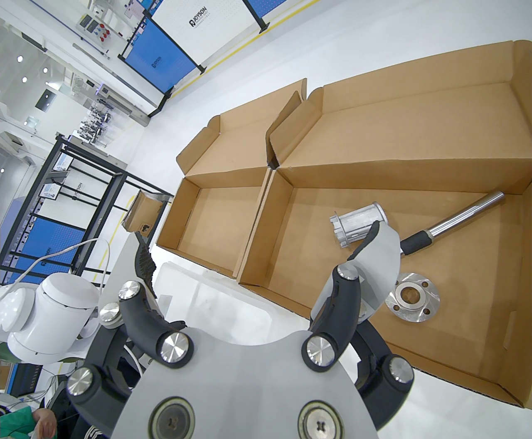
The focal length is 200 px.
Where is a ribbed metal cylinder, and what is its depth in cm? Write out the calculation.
Location: (357, 222)
Edges: (334, 233), (382, 209)
Size in pixels = √((382 − 334)² + (233 − 209)²) = 54 px
True size ≈ 6.8 cm
Distance from the camera = focal length × true size / size in pixels = 200 × 6.8 / 54 = 25.2 cm
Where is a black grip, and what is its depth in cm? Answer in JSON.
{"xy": [416, 242], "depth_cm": 23.2}
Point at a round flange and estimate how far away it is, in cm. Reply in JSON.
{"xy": [412, 297], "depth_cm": 21.4}
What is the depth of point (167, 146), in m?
2.89
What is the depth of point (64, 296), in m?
0.24
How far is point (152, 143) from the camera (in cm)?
340.2
